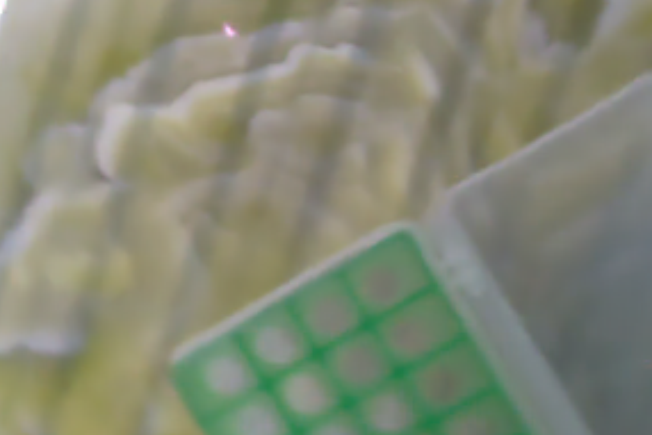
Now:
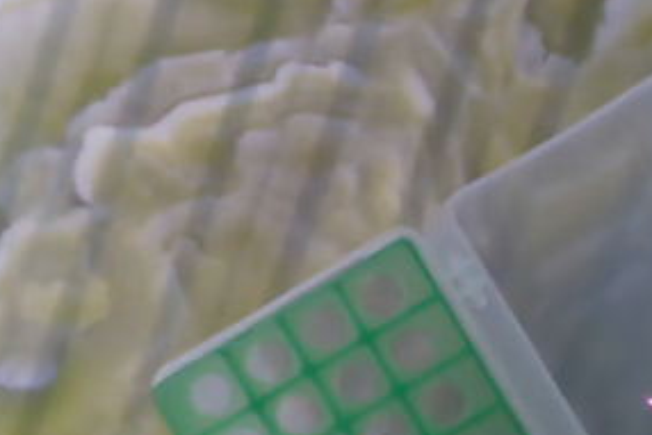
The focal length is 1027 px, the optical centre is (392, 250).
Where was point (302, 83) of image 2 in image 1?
[312, 64]
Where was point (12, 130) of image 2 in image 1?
[37, 107]
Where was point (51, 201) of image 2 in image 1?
[74, 175]
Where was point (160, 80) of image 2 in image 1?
[177, 60]
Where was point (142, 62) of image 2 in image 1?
[160, 41]
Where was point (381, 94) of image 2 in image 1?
[389, 76]
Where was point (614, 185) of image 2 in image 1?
[614, 167]
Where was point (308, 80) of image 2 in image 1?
[319, 62]
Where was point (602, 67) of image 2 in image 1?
[604, 53]
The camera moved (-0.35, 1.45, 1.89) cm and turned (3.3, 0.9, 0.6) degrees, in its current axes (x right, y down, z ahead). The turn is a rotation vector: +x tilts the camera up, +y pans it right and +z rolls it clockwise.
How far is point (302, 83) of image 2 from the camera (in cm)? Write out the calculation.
Same point in image 1: (312, 64)
Lens distortion: small
With the camera's turn undone = (312, 64) rotated by (-3.3, -0.9, -0.6) degrees = (295, 125)
Disparity in y = 125 - 83 = 42 px
Pixels from centre = 125 - 250 = -125 px
Depth = (focal length * move down - pixels from centre * move ahead) / disparity = (1027 * 1.45 - (-125) * 1.89) / 42 = (1489.15 - (-236.25)) / 42 = 1725.4 / 42 = 41.1 cm
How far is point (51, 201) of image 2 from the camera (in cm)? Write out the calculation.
Same point in image 1: (74, 175)
Lens distortion: small
With the camera's turn undone = (74, 175) rotated by (-3.3, -0.9, -0.6) degrees = (57, 237)
Disparity in y = 237 - 201 = 36 px
Pixels from centre = 237 - 250 = -13 px
Depth = (focal length * move down - pixels from centre * move ahead) / disparity = (1027 * 1.45 - (-13) * 1.89) / 36 = (1489.15 - (-24.57)) / 36 = 1513.72 / 36 = 42.0 cm
